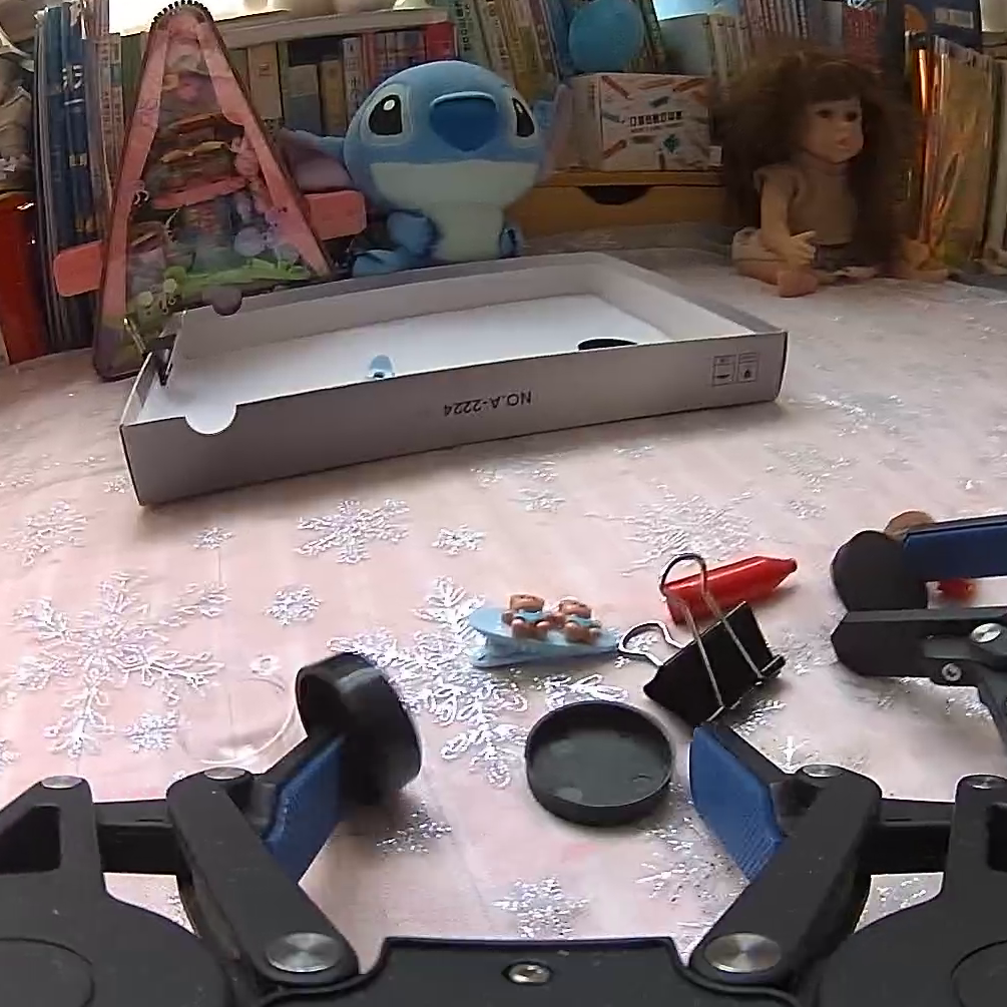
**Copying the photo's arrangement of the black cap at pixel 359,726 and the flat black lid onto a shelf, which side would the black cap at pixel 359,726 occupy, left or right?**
left

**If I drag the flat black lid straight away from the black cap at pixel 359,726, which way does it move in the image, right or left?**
right

